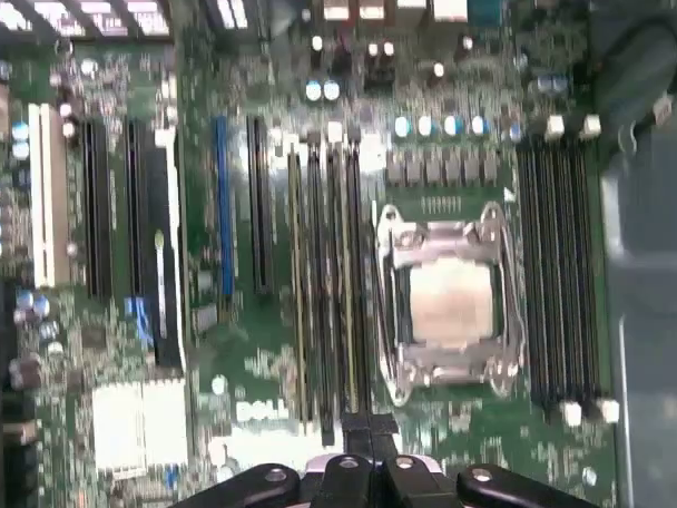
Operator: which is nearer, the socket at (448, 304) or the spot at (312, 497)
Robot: the spot at (312, 497)
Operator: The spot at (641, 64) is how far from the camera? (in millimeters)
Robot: 208 millimeters
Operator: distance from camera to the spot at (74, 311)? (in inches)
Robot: 8.7 inches
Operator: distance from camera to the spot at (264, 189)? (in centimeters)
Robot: 23.0 centimeters
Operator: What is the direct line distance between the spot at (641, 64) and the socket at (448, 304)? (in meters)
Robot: 0.147 meters
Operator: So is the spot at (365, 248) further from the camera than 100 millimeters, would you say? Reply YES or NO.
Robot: YES
